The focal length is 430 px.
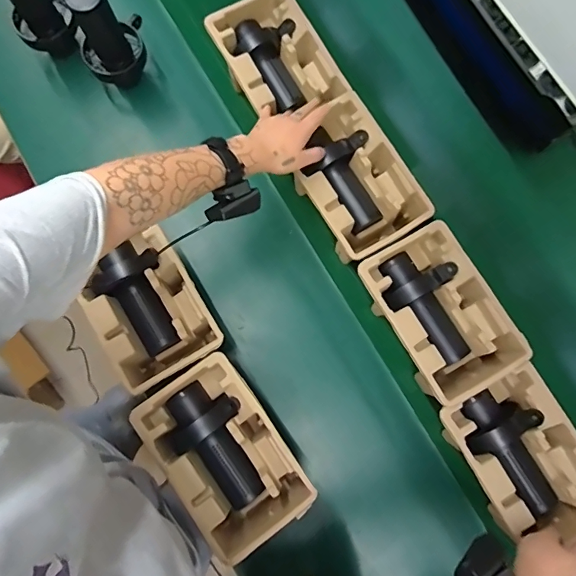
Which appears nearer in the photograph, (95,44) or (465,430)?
(465,430)

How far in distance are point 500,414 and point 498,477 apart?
84 mm

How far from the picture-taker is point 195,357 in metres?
0.581

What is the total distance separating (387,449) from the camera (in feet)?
2.498

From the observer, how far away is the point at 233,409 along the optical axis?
0.578m

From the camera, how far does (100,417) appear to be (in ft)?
2.516

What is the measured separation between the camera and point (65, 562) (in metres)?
0.243

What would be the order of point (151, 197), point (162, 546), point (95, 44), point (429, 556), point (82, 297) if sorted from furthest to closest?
point (95, 44), point (429, 556), point (82, 297), point (151, 197), point (162, 546)

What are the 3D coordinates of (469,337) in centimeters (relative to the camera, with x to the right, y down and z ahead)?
(25.7, 7.0, 61.9)

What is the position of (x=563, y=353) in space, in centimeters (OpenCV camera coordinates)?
(79.2, 18.9, 125.7)

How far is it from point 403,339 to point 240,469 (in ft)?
0.905

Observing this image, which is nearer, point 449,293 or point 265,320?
point 449,293

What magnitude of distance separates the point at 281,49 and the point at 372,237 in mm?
331

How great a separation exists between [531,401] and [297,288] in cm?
42.9

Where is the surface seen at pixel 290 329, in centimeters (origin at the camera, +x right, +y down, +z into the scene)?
(0.5, 8.1, 86.2)

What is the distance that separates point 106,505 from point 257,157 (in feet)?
1.305

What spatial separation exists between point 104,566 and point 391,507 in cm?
54.6

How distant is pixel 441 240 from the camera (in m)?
0.626

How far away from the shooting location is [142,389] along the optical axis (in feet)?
1.859

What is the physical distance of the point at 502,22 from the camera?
77.7 centimetres

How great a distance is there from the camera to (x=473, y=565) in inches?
18.15

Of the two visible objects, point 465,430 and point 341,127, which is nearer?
point 465,430

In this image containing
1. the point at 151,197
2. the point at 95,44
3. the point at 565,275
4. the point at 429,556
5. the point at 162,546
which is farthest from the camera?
the point at 565,275
